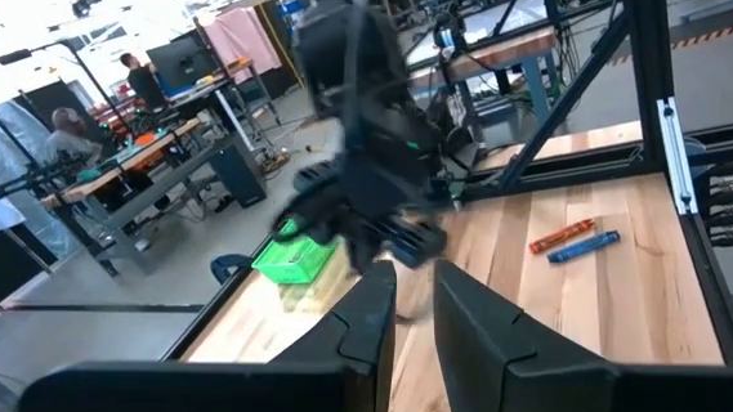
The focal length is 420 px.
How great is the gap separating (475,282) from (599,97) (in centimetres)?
299.6

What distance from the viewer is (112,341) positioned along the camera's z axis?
2.793 m

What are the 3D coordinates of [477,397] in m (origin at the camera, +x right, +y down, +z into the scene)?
(0.019, 0.033, 0.071)

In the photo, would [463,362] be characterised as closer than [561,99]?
Yes

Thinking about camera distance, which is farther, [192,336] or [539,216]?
[192,336]

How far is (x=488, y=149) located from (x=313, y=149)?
3745mm

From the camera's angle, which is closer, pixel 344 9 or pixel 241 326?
pixel 344 9

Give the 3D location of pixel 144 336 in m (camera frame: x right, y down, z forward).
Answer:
(-1.418, 0.838, 2.690)

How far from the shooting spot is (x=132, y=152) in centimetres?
343.1

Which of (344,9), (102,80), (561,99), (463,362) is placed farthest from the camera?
(102,80)

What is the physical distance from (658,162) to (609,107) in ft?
7.184

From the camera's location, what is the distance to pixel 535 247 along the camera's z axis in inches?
22.18

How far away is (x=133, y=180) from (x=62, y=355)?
4.587 ft

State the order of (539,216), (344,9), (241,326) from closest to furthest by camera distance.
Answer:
(344,9), (539,216), (241,326)

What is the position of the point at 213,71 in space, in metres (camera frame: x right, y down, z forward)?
(-1.588, -1.397, 4.371)

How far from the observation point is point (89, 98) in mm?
3809

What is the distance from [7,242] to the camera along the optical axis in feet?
13.274

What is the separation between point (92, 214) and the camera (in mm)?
3305

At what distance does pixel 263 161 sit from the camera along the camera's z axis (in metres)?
4.712

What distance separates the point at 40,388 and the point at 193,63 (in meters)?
4.680

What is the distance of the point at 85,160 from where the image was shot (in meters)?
3.420

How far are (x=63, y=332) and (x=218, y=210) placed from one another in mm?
1585

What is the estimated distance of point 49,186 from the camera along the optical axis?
3417 millimetres
